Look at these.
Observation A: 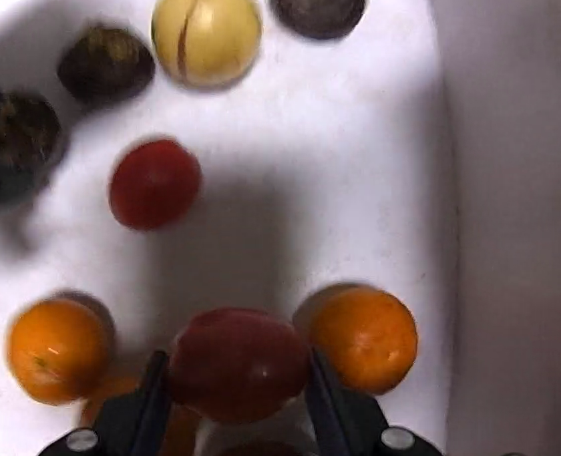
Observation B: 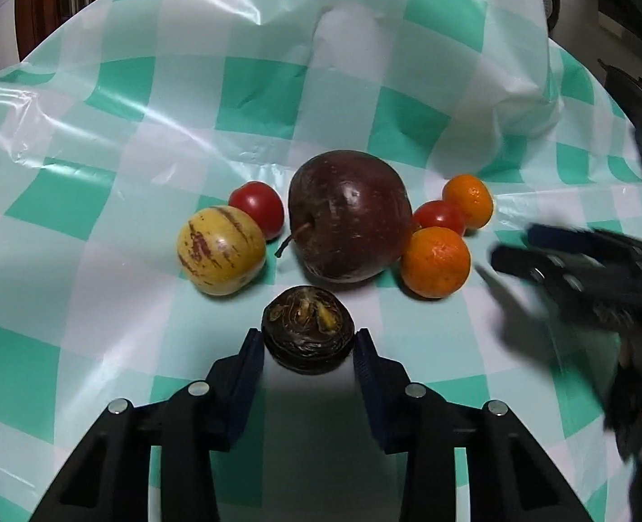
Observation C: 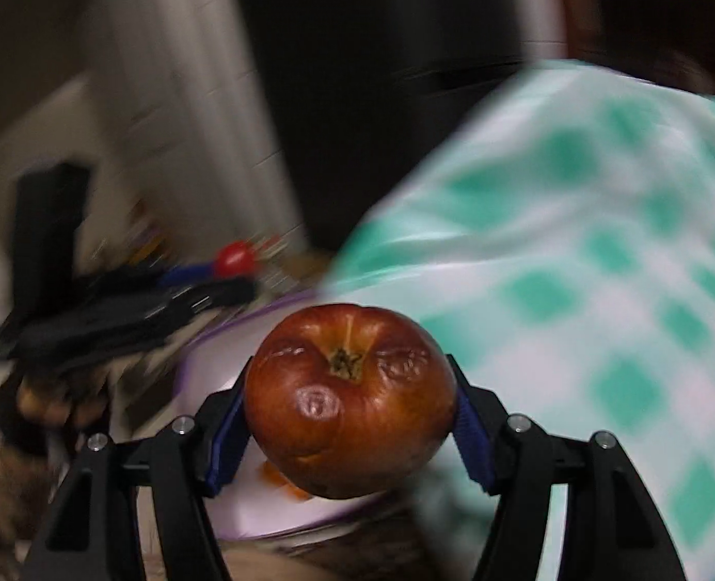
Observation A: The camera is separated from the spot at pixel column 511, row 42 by 11.7 cm.
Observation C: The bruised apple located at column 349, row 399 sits 7.7 cm from the camera.
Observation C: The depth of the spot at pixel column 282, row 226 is 110.1 cm.
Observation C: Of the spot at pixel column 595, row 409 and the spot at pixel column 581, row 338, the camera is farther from the spot at pixel column 581, row 338.
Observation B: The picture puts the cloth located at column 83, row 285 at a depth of 9.8 cm.
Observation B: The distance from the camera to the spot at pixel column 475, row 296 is 15.3 cm.
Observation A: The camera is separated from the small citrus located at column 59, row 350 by 11.6 cm.
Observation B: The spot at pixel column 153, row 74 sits 13.9 cm from the camera.
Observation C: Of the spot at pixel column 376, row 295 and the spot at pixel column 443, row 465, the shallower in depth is the spot at pixel column 443, row 465.
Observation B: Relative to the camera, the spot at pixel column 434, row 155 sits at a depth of 20.3 cm.
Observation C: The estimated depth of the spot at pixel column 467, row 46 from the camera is 52.8 cm.
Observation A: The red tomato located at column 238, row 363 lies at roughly 10.1 cm from the camera.
